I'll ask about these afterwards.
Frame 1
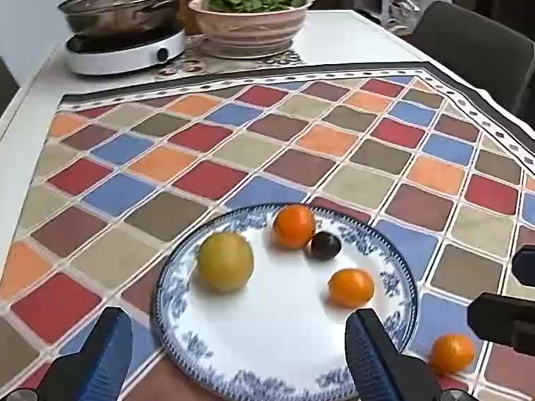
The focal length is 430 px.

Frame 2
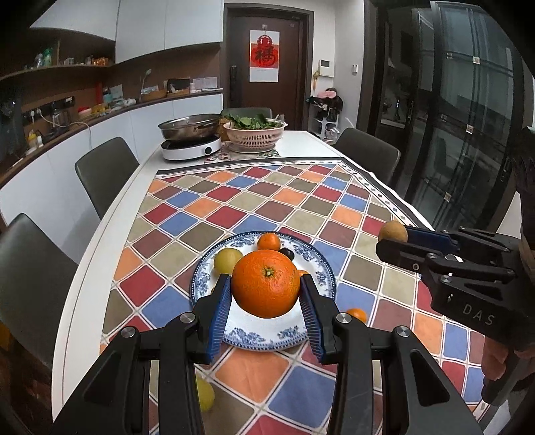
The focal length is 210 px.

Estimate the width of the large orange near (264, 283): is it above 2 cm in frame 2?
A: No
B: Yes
B
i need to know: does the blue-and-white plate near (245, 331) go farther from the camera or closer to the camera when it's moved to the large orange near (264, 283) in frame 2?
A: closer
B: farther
A
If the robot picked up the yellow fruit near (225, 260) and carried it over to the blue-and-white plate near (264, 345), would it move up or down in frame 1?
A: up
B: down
B
